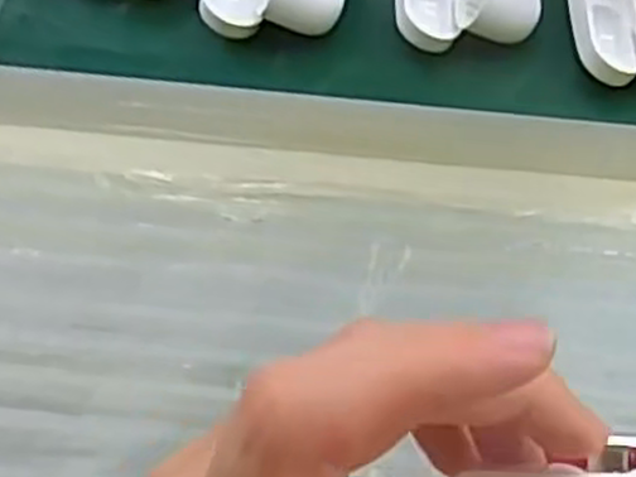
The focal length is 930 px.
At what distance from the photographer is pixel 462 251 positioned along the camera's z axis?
12.08 inches

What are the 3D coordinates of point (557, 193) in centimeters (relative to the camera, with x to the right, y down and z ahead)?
(8.1, -1.6, 31.1)

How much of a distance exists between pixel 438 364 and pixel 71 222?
23.9 centimetres

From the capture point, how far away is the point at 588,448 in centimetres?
15.7

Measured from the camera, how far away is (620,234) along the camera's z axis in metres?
0.294

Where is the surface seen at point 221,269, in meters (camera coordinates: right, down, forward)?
(-0.029, 0.011, 0.325)

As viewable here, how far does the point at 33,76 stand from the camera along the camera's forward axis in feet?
1.265

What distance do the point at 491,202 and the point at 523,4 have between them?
0.082 metres

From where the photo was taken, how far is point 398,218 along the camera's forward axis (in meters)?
0.318

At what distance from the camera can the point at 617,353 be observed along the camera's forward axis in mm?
272

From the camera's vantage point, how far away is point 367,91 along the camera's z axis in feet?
1.248

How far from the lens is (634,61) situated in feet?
1.079

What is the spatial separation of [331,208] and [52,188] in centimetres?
9.6

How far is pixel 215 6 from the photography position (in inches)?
14.81

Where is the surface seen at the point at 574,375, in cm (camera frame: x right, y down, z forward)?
(7.7, 4.1, 27.1)
